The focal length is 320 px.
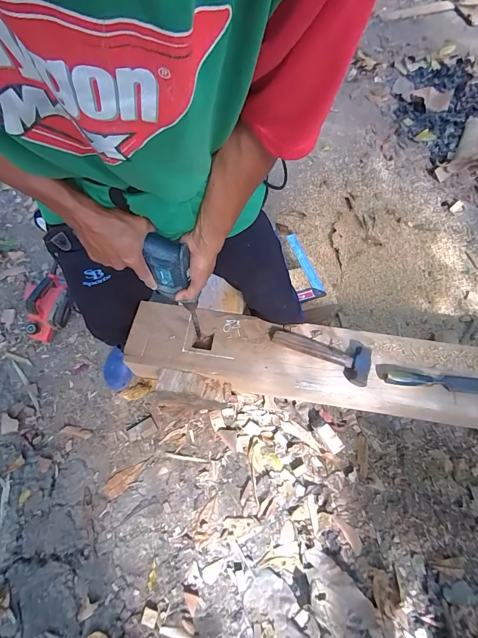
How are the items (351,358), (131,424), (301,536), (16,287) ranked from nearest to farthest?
(351,358) → (301,536) → (131,424) → (16,287)

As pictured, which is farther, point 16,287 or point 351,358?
point 16,287

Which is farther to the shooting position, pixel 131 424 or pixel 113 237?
pixel 131 424

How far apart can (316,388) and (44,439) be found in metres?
0.910

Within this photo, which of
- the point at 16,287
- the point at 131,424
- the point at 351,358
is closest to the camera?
the point at 351,358

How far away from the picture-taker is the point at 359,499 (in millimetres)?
994

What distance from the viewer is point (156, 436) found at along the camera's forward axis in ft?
3.533

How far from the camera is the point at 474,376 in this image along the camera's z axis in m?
0.764

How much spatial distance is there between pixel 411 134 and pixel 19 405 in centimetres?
207.2

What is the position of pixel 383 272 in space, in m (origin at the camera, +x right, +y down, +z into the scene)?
(0.592, -0.193, 1.332)

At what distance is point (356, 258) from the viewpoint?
134.2cm

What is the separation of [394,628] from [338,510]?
0.284 metres

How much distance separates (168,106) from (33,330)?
1.165m

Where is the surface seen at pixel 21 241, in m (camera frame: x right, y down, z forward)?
(-0.934, -0.333, 1.380)

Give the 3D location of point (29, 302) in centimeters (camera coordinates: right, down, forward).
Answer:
(-71.7, -5.6, 110.3)

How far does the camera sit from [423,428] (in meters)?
1.068

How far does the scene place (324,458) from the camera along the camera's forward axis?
1044 mm

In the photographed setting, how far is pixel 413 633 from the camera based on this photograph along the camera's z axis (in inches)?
34.16

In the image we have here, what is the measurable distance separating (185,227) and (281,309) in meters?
0.280

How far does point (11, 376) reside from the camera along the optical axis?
1.157 meters

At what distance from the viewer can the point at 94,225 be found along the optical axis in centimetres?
43.2

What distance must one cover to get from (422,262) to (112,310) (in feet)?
4.023

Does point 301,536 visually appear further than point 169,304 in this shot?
Yes
